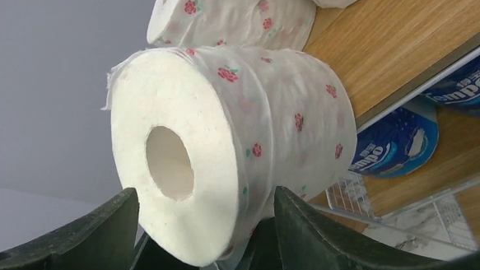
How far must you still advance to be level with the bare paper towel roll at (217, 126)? around 18 mm
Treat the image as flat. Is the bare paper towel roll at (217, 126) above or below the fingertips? above
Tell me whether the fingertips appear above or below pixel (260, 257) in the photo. above
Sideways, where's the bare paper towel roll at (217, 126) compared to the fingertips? 6 mm right
